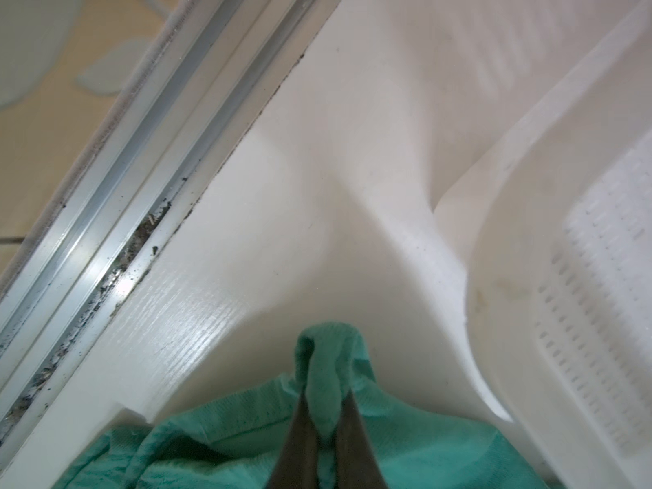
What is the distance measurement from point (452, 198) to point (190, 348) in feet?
0.571

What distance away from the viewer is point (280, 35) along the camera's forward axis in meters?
0.150

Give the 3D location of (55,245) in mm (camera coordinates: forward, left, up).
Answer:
(186, 184, -1)

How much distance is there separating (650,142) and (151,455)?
0.348m

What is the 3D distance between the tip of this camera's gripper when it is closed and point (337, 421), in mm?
20

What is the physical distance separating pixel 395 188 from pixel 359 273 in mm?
50

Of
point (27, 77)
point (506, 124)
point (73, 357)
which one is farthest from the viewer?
point (73, 357)

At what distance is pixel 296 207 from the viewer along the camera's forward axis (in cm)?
15.0

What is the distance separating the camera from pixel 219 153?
0.513 ft

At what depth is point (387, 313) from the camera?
17.0 cm

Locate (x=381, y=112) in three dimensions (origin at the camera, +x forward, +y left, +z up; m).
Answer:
(0.144, -0.029, 0.065)

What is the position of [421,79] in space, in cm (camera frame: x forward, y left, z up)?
(14.3, -5.0, 8.1)

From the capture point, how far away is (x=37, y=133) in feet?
0.437

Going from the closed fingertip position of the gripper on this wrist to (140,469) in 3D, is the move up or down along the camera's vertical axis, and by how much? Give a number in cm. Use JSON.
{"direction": "down", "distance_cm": 7.4}

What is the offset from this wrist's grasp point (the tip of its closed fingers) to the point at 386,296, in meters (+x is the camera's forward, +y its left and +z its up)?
(0.073, -0.038, 0.021)

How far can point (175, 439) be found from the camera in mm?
163

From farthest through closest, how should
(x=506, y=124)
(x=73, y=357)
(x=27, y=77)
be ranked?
(x=73, y=357), (x=506, y=124), (x=27, y=77)

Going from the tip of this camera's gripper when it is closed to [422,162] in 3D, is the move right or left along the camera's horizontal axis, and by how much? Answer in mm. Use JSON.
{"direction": "right", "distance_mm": 54}

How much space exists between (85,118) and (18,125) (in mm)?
37

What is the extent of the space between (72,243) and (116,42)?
12.6cm

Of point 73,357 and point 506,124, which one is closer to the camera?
point 506,124

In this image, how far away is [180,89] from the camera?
0.567ft

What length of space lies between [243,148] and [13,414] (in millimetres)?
226

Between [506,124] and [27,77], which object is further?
[506,124]

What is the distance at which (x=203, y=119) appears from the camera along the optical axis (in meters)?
0.154

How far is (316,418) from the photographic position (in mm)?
76

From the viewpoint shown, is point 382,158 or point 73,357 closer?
point 382,158
